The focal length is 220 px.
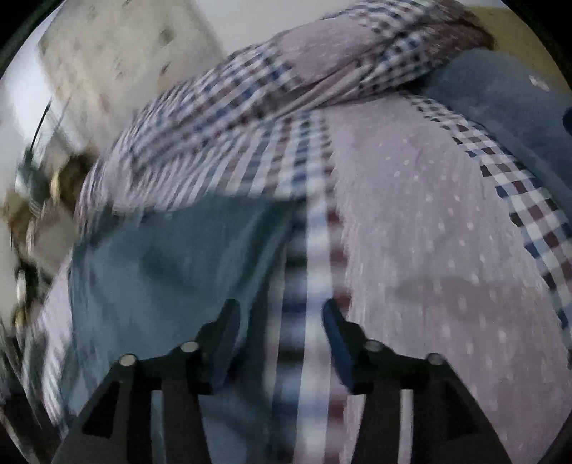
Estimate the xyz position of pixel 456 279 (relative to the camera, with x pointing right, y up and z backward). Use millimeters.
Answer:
(164, -30, -157)

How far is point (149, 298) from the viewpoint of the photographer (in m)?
0.24

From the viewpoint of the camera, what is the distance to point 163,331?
0.674 ft

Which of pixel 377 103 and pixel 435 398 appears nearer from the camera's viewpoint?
pixel 435 398

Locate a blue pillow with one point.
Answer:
(500, 100)

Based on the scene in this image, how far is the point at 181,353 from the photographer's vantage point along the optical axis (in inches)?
2.71

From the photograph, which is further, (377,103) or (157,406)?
(377,103)

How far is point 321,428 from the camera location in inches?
5.06

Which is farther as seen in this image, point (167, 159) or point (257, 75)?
point (167, 159)

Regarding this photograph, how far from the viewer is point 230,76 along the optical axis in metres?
0.45

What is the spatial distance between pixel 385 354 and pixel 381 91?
0.63 meters

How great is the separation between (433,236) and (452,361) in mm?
127

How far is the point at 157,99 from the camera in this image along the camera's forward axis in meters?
0.61

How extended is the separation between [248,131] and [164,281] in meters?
0.46

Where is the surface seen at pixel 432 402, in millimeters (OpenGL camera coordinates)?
(50, -52, -46)

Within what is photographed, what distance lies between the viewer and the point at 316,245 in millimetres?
235

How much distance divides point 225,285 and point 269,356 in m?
0.09

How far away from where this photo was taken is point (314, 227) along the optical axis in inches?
9.81
